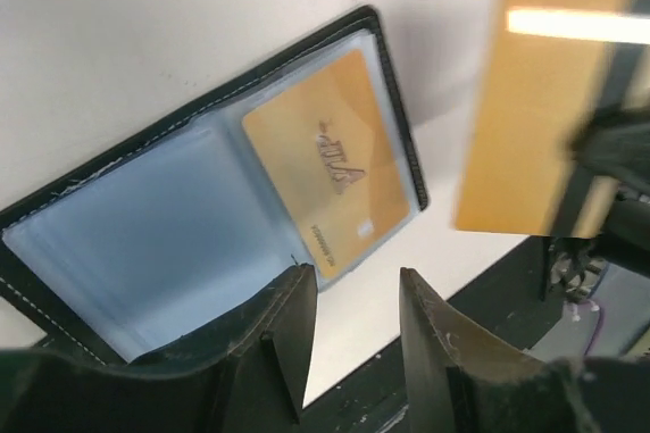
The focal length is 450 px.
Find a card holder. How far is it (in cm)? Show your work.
Position in the image: (286, 168)
Edges: (35, 321), (403, 113)
Span in the image = √((403 − 35)² + (321 − 113)²) = 423 px
Actual span ≈ 15.4 cm
Distance = focal length × actual span ÷ span in the image = 450 × 15.4 ÷ 423 = 16.4 cm
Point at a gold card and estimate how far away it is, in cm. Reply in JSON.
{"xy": [319, 139], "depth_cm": 17.0}
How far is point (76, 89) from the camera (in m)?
0.123
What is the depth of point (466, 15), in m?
0.209
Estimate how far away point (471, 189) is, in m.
0.156
